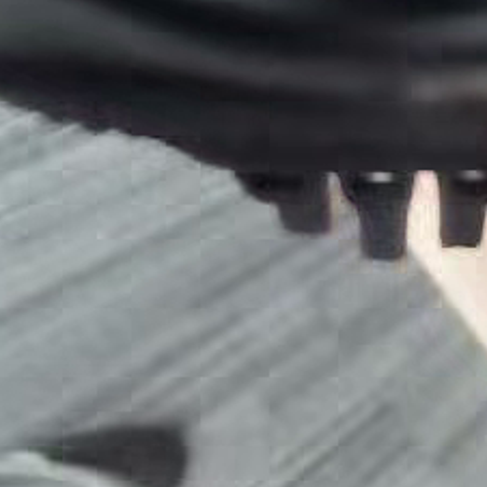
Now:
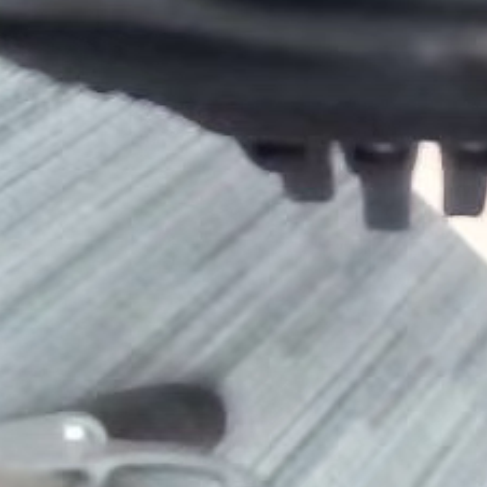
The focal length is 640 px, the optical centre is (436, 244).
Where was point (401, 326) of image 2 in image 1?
[388, 401]
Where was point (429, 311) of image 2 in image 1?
[419, 390]
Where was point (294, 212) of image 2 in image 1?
[299, 268]
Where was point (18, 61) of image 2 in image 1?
moved
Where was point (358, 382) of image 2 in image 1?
[333, 453]
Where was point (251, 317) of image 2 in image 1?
[236, 367]
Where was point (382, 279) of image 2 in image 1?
[376, 349]
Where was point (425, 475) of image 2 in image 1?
out of view
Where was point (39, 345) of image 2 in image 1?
[21, 361]
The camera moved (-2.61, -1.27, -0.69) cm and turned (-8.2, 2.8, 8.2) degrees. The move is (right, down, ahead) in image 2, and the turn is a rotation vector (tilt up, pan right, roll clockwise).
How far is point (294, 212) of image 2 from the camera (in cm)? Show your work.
Same point in image 1: (299, 268)
Lens distortion: small
Without the rotation = (299, 268) rotated by (8.2, -2.8, -8.2) degrees = (264, 198)
Disparity in x = 264 − 294 = -30 px
Pixels from centre = 264 − 436 = -172 px
Depth = (focal length × move right − pixels from centre × move ahead) ÷ disparity = (640 × (-2.61) − (-172) × (-0.69)) ÷ (-30) = (-1670.4 − 118.68) ÷ (-30) = -1789.08 ÷ (-30) = 59.6 cm
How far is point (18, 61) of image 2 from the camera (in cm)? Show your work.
Same point in image 1: it moved, so can't triangulate
Depth ≈ 6.6 cm
